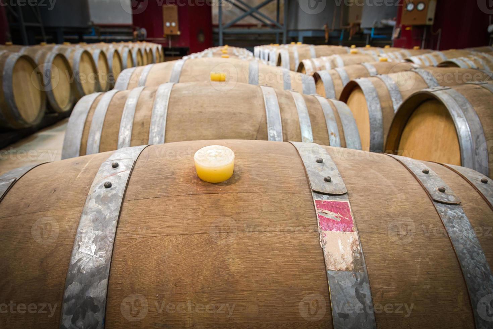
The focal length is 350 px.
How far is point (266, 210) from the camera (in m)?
0.614
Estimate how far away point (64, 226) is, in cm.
59.3
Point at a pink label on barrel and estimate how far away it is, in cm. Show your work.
Location: (334, 215)
Opposite edges: (315, 205), (354, 226)
Span in pixels = √((354 − 315)² + (226 − 205)²) = 44 px
Actual span ≈ 7.6 cm
Depth = focal length × actual span ÷ span in pixels = 350 × 7.6 ÷ 44 = 60.5 cm
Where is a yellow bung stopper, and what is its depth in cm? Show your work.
Location: (214, 163)
Opposite edges: (195, 164), (234, 162)
Span in pixels = √((234 − 195)² + (164 − 162)²) = 39 px
Actual span ≈ 7.1 cm
Depth = focal length × actual span ÷ span in pixels = 350 × 7.1 ÷ 39 = 63.7 cm
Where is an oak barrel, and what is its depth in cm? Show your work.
Location: (205, 116)
Opposite edges: (69, 119), (350, 114)
Span in pixels = √((350 − 69)² + (119 − 114)²) = 281 px
Actual span ≈ 87.3 cm
Depth = focal length × actual span ÷ span in pixels = 350 × 87.3 ÷ 281 = 108.7 cm
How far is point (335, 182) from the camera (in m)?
0.655
